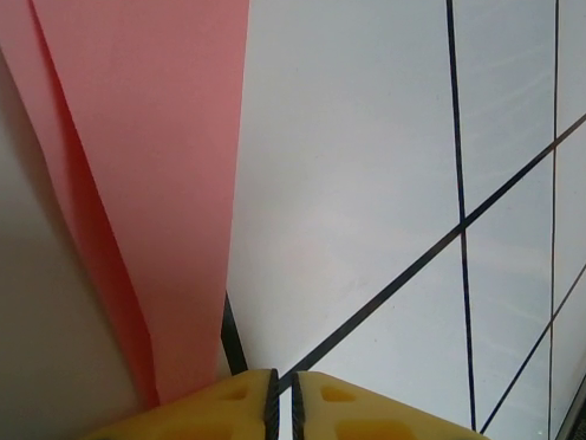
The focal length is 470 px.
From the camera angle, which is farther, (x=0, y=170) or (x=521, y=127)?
(x=521, y=127)

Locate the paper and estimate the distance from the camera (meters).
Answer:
(150, 148), 0.073 meters

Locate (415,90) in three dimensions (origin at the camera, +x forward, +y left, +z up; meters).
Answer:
(0.129, -0.033, 0.035)

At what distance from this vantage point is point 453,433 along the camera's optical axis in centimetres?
6.7

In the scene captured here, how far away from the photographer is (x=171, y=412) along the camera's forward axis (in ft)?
0.237

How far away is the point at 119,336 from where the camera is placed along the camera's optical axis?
0.073 metres

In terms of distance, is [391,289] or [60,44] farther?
[391,289]

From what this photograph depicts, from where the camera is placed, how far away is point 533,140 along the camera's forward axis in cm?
20.2

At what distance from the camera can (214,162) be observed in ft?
0.270

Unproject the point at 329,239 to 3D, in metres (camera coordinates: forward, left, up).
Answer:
(0.110, -0.008, -0.005)

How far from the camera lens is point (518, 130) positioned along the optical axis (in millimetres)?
188

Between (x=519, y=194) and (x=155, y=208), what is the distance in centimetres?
17.1

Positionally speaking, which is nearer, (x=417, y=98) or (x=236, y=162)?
(x=236, y=162)

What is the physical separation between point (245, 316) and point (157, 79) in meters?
0.048

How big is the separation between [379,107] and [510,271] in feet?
0.404

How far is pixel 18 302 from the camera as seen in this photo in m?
0.062

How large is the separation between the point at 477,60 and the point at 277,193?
98 mm

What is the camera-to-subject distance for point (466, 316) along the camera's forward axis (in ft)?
0.569
